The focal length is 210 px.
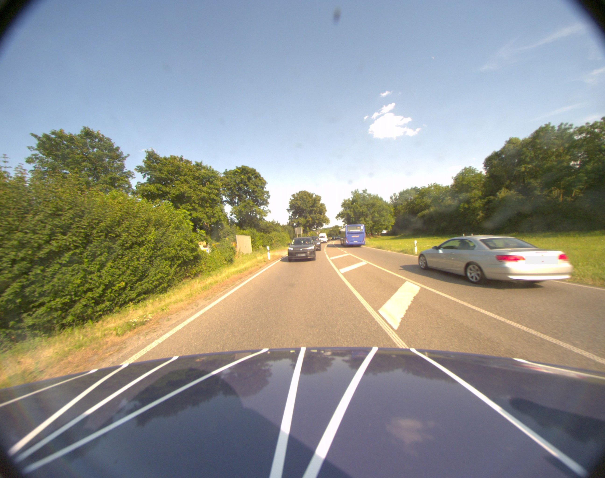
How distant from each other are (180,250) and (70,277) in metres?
3.65

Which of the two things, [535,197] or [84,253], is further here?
[535,197]

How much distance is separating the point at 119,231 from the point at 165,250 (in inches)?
76.1

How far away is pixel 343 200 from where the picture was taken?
234 ft

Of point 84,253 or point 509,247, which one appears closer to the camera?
point 84,253

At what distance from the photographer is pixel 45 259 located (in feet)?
12.8

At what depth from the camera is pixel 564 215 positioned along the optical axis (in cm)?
3202

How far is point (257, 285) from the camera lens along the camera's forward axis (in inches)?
310

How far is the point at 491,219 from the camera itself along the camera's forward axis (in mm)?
43298

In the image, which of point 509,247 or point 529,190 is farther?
point 529,190

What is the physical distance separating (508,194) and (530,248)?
168 ft

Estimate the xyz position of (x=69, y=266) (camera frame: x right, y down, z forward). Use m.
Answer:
(-4.70, 0.51, 4.27)

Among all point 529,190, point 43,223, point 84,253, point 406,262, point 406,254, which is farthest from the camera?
point 529,190

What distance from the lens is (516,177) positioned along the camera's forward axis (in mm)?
45948

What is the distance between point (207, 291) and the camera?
6.84 meters

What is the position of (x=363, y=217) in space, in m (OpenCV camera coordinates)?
(17.52, -6.85, 62.18)

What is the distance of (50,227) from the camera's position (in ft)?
14.2

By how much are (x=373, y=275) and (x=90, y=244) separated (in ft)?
28.4

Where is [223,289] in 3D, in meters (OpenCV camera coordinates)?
(-2.74, 1.65, 7.22)

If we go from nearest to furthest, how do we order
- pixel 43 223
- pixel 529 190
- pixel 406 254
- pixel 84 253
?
pixel 43 223, pixel 84 253, pixel 406 254, pixel 529 190

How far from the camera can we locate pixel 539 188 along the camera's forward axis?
41.0 meters

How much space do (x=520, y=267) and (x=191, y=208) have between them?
36041 millimetres

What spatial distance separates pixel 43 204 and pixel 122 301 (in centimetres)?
258
